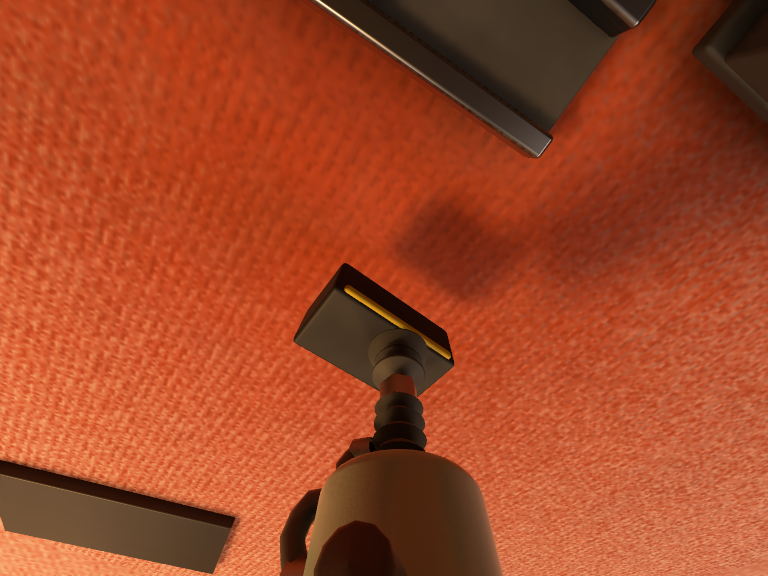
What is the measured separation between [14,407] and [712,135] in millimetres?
539

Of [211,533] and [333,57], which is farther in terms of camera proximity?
[211,533]

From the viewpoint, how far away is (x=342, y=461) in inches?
3.27

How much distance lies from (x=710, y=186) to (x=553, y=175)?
0.09m

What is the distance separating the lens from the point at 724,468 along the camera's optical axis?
273 mm

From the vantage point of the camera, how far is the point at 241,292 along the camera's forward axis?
0.20 m

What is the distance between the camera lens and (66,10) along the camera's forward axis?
0.442 ft

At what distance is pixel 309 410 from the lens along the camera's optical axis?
0.827ft

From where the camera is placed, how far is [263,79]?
0.475ft

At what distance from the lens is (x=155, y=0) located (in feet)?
0.43

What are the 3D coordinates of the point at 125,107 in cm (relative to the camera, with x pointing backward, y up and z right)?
(-15.2, 9.3, -13.3)

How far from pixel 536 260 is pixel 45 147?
28.9 centimetres

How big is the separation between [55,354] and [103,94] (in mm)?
206

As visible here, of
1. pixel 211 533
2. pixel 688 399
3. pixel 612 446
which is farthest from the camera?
pixel 211 533

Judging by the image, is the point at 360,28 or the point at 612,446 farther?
the point at 612,446

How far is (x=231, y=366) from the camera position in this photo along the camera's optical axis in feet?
0.76

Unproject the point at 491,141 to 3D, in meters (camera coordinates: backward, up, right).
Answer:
(-0.154, 0.077, 0.056)

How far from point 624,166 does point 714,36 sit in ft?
0.18

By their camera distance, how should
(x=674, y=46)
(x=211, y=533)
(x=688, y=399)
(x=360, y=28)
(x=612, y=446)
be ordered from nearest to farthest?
(x=360, y=28) → (x=674, y=46) → (x=688, y=399) → (x=612, y=446) → (x=211, y=533)

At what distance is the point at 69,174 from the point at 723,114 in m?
0.35

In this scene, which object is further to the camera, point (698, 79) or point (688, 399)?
point (688, 399)

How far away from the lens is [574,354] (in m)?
0.22

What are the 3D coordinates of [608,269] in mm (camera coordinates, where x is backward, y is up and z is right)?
(-186, 12, 142)
